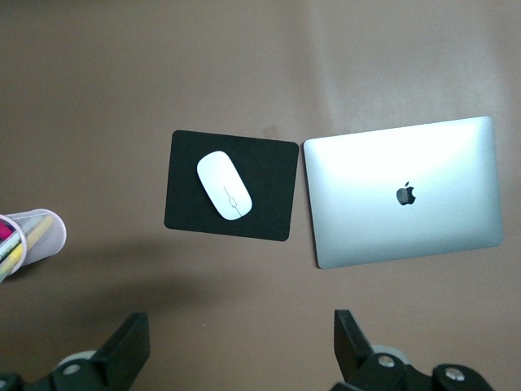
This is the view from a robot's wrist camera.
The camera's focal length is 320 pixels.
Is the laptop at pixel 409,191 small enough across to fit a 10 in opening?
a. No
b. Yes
b.
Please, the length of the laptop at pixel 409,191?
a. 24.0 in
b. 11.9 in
b.
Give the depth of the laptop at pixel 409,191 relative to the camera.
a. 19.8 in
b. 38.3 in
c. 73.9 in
a.
